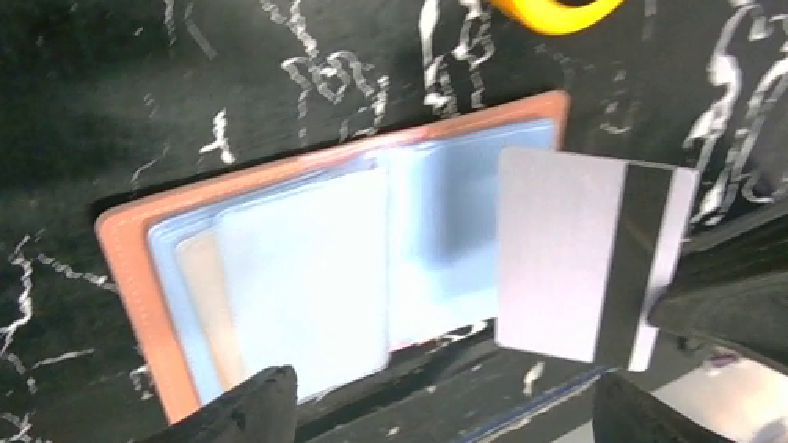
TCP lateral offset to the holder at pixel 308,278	1.7 inches left
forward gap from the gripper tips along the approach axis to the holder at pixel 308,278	2.6 inches
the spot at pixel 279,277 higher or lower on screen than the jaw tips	higher
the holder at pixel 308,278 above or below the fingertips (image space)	above
